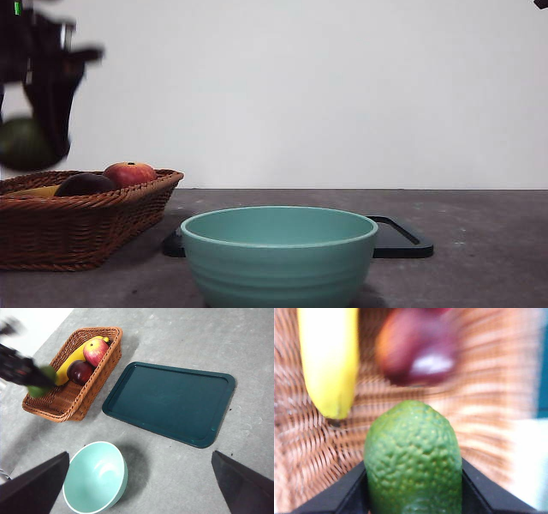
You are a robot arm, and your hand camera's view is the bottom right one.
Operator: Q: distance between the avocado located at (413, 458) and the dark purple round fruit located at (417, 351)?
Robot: Approx. 3.2 inches.
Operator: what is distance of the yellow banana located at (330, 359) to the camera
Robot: Approx. 5.5 inches.
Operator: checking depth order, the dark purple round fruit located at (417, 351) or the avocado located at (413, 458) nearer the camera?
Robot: The avocado.
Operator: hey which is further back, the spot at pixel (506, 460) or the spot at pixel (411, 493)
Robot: The spot at pixel (506, 460).
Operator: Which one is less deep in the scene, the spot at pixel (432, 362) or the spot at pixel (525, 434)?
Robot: The spot at pixel (432, 362).
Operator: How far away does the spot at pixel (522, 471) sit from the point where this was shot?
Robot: Approx. 9.6 inches.
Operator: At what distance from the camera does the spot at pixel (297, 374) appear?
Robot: Approx. 5.9 inches.
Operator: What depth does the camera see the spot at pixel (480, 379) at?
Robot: Approx. 7.0 inches.
